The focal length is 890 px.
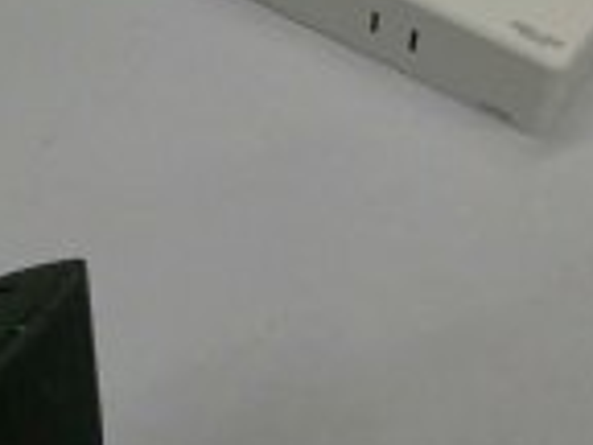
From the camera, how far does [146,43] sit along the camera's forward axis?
0.260 meters

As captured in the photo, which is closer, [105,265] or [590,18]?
[105,265]

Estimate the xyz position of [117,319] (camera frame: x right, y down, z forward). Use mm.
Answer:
(-39, 22, 201)

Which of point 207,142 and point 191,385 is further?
point 207,142

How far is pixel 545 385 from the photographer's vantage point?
192 mm

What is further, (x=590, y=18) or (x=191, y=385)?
(x=590, y=18)

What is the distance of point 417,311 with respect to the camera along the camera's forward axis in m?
0.204

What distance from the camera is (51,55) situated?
25.5 cm

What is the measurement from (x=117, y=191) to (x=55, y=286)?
131mm

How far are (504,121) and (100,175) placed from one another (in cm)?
10.8

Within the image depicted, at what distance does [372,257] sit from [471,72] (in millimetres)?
63

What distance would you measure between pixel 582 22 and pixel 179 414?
5.74 inches

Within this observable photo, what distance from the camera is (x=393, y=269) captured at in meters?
0.212

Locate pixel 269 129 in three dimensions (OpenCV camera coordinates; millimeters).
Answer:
(-6, -24, 241)

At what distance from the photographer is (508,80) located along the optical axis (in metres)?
0.236

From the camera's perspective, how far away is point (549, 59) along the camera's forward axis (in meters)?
0.227

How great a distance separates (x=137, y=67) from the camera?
0.254 m

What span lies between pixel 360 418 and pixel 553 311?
0.180 feet

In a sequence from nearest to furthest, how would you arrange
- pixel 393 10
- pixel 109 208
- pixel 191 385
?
pixel 191 385 < pixel 109 208 < pixel 393 10

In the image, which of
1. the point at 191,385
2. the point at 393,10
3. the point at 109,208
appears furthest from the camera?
the point at 393,10

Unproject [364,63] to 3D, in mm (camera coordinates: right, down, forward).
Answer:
(20, -45, 259)

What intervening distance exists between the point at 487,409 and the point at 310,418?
0.126 ft

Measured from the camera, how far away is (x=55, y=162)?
0.230 metres
